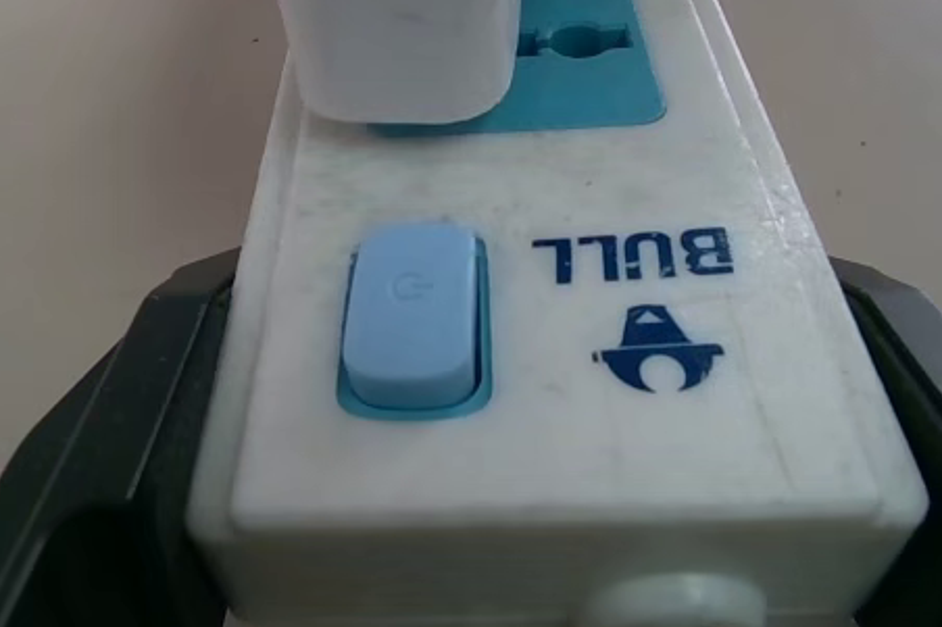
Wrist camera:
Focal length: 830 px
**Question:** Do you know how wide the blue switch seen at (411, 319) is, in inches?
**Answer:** About 0.4 in across.

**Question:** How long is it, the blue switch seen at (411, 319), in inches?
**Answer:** around 0.7 in

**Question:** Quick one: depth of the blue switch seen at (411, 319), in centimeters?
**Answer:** The camera is 6.6 cm from the blue switch seen at (411, 319).

